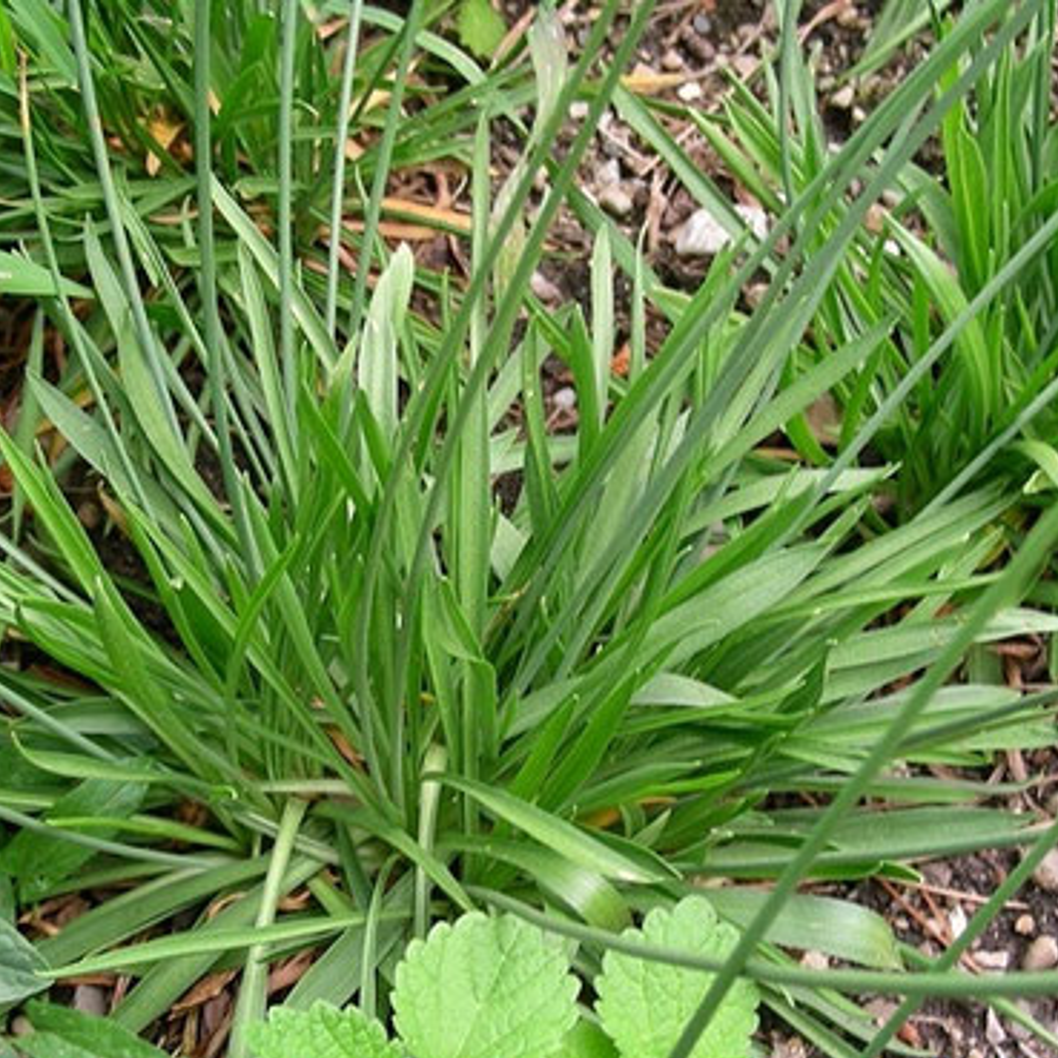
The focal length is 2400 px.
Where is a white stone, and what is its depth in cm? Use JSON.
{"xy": [715, 233], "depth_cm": 71.8}
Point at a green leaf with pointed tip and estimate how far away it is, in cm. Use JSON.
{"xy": [669, 999], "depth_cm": 52.4}
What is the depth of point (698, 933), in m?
0.532
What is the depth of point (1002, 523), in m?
0.659
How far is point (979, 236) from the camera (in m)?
0.658
